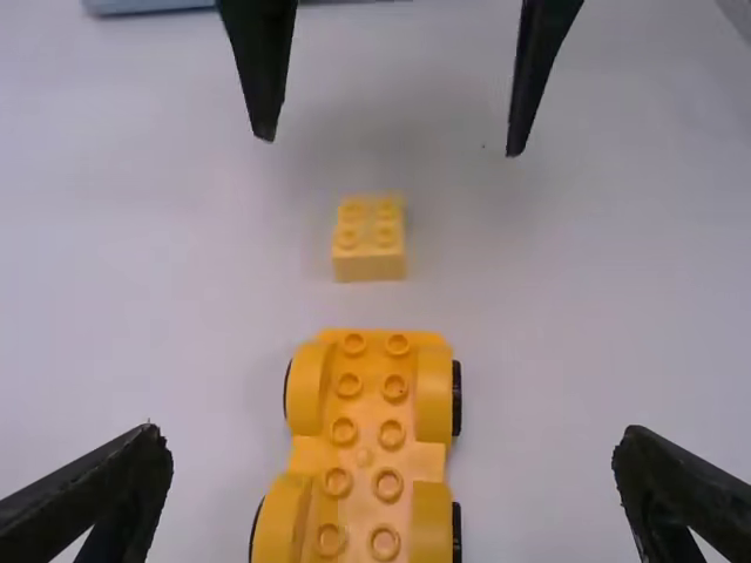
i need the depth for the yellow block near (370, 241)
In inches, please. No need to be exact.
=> 8
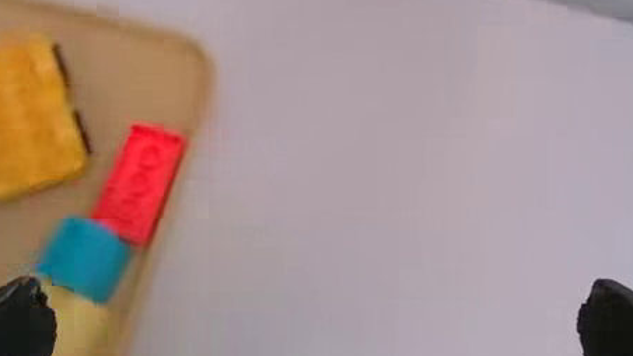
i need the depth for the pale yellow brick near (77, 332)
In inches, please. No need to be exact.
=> 10
